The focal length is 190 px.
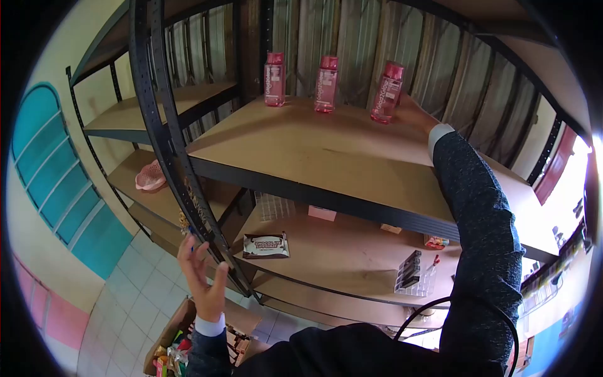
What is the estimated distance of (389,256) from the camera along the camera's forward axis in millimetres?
652

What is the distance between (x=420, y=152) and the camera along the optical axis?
1.256 feet

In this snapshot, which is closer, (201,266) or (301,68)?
(201,266)

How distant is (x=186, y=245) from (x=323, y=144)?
310 millimetres

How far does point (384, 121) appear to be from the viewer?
16.85 inches

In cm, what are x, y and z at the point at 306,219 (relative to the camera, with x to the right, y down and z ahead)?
(1.5, 9.4, 74.7)

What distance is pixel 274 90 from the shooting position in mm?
488

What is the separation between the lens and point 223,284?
10.33 inches

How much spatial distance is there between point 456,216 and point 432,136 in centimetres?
15.1

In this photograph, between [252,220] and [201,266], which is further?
[252,220]

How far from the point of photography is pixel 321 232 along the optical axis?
0.703 m

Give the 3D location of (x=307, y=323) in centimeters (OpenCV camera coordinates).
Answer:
(3.2, 91.9, 116.5)

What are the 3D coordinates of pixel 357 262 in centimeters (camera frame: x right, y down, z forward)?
(19.0, 23.5, 62.8)

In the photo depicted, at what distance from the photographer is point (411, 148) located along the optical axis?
392 millimetres

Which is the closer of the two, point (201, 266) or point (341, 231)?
point (201, 266)

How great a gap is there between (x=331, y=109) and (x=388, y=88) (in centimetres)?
16.8

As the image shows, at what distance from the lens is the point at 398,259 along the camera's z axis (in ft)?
2.114

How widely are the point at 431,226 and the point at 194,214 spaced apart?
0.637m

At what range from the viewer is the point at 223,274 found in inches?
10.56

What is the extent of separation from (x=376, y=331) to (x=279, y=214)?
110.6cm

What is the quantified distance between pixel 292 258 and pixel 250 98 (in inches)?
23.39
